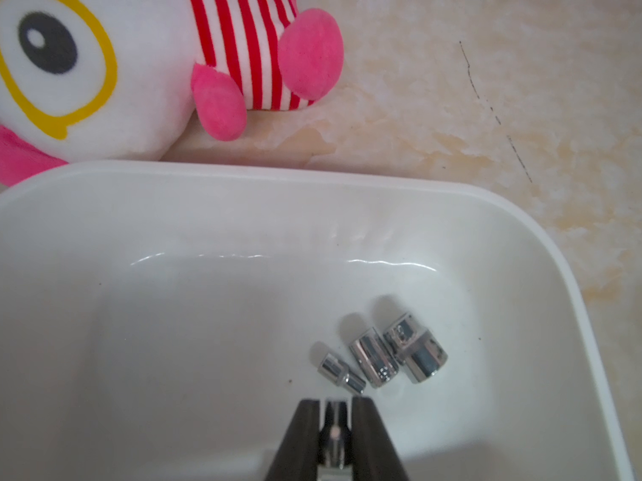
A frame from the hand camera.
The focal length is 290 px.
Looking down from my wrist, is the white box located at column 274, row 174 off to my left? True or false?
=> True.
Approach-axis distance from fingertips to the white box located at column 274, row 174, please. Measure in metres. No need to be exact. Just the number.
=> 0.06
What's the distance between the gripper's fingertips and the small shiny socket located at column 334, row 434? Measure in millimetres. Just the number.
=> 17
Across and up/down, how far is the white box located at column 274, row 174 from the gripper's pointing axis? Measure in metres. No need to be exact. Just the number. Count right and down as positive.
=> [-0.03, -0.06]
